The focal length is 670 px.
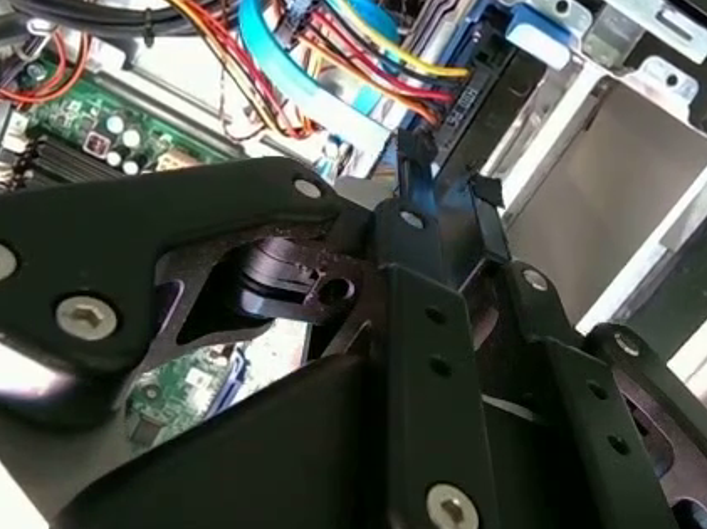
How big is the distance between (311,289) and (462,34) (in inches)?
3.87

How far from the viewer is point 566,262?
0.27 metres

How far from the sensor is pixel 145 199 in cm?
9.1

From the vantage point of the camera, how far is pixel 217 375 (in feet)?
1.31

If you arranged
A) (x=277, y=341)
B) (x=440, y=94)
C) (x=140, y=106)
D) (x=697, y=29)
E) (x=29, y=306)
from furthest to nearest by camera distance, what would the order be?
(x=277, y=341) > (x=140, y=106) > (x=440, y=94) > (x=697, y=29) > (x=29, y=306)

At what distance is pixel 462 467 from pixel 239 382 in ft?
1.11

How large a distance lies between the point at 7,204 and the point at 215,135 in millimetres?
267

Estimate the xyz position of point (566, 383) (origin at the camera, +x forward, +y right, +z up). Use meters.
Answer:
(0.094, 0.030, -0.017)

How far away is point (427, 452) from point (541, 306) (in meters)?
0.06

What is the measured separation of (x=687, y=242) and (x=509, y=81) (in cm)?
6.6

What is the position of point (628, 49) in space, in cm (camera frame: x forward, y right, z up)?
(17.4, 7.5, 5.9)

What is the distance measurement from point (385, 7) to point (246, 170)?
0.688ft

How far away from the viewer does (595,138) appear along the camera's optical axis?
0.983 ft

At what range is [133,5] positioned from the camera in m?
0.31

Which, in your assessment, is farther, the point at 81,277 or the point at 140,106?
the point at 140,106

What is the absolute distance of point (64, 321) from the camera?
69mm

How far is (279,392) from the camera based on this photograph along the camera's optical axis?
80 mm

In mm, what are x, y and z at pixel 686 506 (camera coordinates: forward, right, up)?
(104, 53, -39)

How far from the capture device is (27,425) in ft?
0.23

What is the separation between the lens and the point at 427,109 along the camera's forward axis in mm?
184

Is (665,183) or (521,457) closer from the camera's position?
(521,457)

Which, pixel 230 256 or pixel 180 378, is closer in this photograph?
pixel 230 256

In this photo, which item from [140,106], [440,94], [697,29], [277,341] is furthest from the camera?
[277,341]
